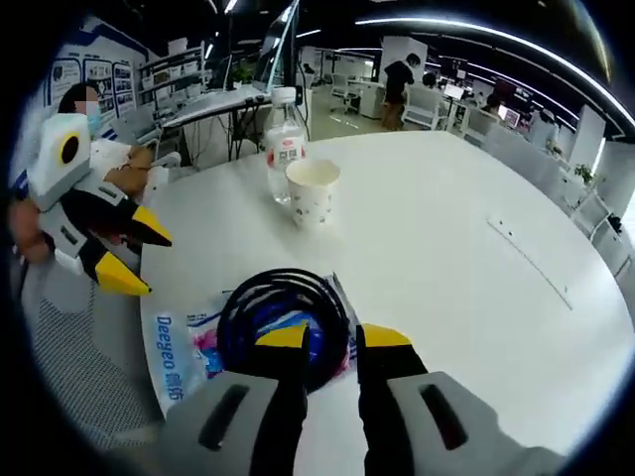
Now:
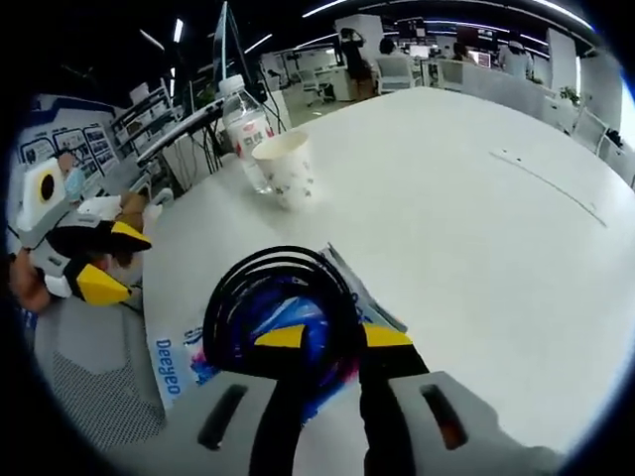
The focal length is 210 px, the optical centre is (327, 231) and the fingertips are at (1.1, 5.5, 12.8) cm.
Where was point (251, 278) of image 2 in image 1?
[263, 289]
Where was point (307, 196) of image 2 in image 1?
[321, 222]
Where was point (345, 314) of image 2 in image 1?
[339, 335]
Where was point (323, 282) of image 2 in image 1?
[327, 306]
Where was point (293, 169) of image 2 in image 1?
[318, 199]
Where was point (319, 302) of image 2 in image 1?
[320, 321]
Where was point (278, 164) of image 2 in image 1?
[307, 190]
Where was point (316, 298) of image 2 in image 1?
[316, 316]
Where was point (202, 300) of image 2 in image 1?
[210, 293]
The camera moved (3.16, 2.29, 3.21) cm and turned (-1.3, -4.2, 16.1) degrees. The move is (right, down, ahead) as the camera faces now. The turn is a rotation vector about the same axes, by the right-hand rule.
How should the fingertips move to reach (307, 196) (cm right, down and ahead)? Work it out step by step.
Match in image 1: (321, 222)
Lens distortion: small
Corrected for the turn = (321, 222) rotated by (1.3, 4.2, -16.1) degrees = (333, 217)
Parallax in x = 333 − 307 = 26 px
Pixels from centre = 333 − 327 = 6 px
Depth = (focal length × move right − pixels from centre × move ahead) ÷ parallax = (210 × 3.16 − 6 × 3.21) ÷ 26 = (663.6 − 19.26) ÷ 26 = 644.34 ÷ 26 = 24.8 cm
Right of the camera = (x − centre x) × depth ÷ focal length = (307 − 327) × 24.8 ÷ 210 = -2.4 cm
Down from the camera = (y − centre y) × depth ÷ focal length = (196 − 231) × 24.8 ÷ 210 = -4.1 cm
From the fingertips = (right, down, depth) − fingertips = (-2.4, -4.1, 24.8) − (1.1, 5.5, 12.8) = (-3.5, -9.6, 12.0) cm
Between the fingers? no
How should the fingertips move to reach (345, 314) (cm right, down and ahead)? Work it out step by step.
Match in image 1: (339, 335)
Lens distortion: too large to triangulate
Depth ≈ 12.3 cm
Right of the camera ≈ 1.2 cm
Down from the camera ≈ 5.1 cm
From the fingertips = (right, down, depth) − fingertips = (1.2, 5.1, 12.3) − (1.1, 5.5, 12.8) = (0.1, -0.4, -0.5) cm
Between the fingers? yes
